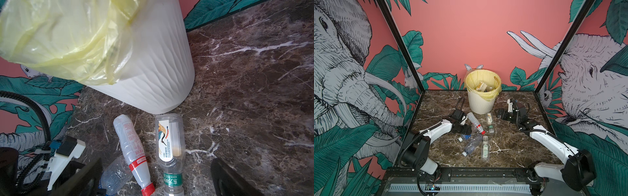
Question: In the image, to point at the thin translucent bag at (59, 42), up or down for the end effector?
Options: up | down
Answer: up

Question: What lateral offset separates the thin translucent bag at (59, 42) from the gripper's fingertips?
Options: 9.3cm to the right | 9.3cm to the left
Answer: 9.3cm to the left

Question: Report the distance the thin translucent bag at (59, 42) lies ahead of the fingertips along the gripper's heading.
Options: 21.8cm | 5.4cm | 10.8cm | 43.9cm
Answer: 5.4cm

